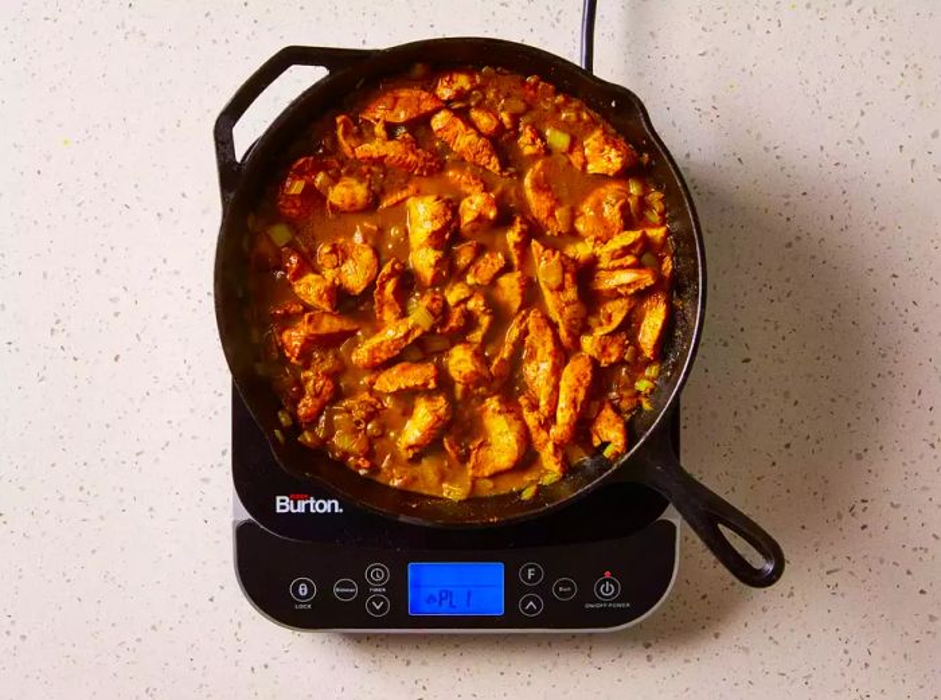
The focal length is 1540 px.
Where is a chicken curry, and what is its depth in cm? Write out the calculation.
Pixel: (463, 284)
Edge pixels: (418, 489), (503, 70)
Apparent size = √((503 - 418)² + (489 - 70)²) = 428 px
Actual size ≈ 28.6 cm
Distance = focal length × actual size / apparent size = 1540 × 28.6 / 428 = 102.9 cm
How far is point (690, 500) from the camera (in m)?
0.99
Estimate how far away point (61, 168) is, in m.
1.11
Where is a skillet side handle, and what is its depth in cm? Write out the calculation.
Pixel: (256, 90)
Edge pixels: (215, 161), (317, 47)
Apparent size = √((317 - 215)² + (161 - 47)²) = 153 px
Actual size ≈ 9.7 cm
Distance = focal length × actual size / apparent size = 1540 × 9.7 / 153 = 97.6 cm
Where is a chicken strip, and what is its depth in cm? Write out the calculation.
Pixel: (559, 292)
Edge pixels: (537, 241), (577, 345)
Apparent size = √((577 - 537)² + (345 - 241)²) = 111 px
Actual size ≈ 7.5 cm
Distance = focal length × actual size / apparent size = 1540 × 7.5 / 111 = 104.1 cm
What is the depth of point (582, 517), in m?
1.06
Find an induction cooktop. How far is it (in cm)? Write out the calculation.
Pixel: (441, 564)
Edge pixels: (235, 544), (675, 573)
Apparent size = √((675 - 235)² + (573 - 544)²) = 441 px
Actual size ≈ 30.5 cm
Distance = focal length × actual size / apparent size = 1540 × 30.5 / 441 = 106.5 cm
